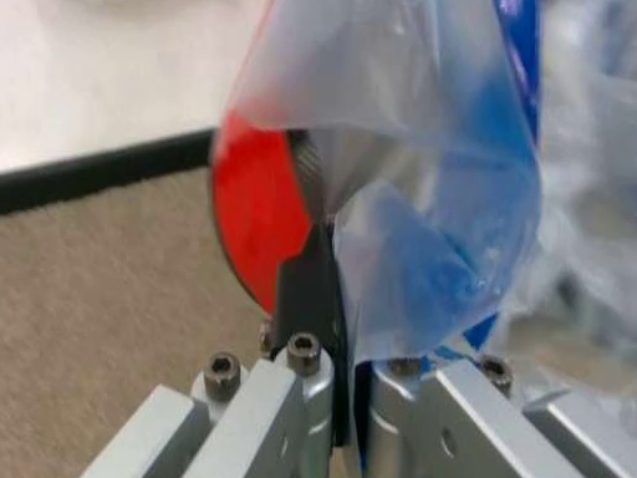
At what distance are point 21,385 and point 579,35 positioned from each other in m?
0.524

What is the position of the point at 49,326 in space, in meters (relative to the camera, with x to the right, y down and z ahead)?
(-0.303, 0.074, 0.433)

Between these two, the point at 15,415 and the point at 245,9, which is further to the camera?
the point at 245,9

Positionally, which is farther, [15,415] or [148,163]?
[148,163]

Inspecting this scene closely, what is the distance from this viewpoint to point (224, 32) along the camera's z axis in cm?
48.3

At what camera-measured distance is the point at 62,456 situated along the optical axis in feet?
1.244

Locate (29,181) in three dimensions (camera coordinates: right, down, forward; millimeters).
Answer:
(-349, -52, 464)

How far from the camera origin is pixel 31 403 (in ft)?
1.288

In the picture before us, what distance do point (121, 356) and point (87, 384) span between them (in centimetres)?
3.9

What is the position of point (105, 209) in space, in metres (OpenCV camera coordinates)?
(-0.283, -0.029, 0.518)

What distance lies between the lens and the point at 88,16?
393mm

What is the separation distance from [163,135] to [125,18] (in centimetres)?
13.9

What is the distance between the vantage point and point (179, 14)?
1.439 feet

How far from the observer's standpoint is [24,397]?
39.4 centimetres

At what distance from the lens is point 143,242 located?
0.516 m

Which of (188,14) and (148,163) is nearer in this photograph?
(188,14)

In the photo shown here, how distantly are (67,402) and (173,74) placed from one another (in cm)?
30.4

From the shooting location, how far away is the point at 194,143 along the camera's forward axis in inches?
22.17

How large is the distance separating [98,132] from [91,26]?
0.360 feet

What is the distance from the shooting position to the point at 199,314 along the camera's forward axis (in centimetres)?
49.4

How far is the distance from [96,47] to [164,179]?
174mm
